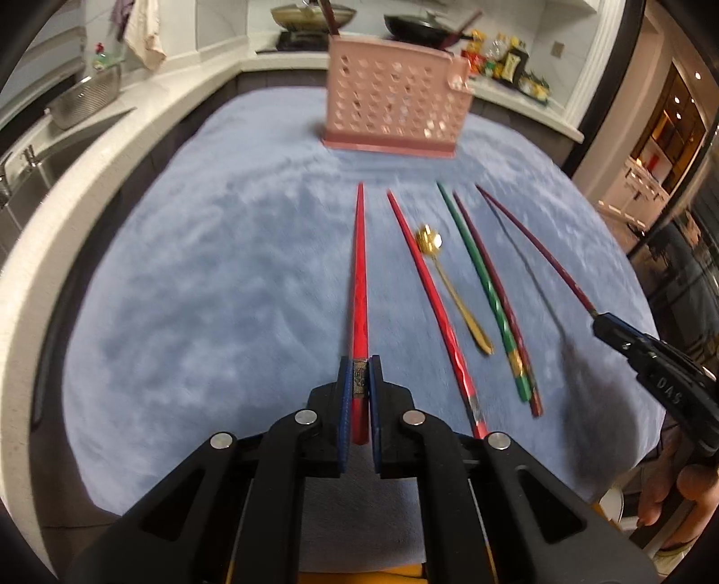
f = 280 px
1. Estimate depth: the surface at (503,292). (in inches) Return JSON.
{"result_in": 8.4}
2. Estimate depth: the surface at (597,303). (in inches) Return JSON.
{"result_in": 8.8}
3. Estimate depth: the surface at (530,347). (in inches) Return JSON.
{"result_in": 7.4}
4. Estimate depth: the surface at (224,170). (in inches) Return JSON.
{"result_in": 10.5}
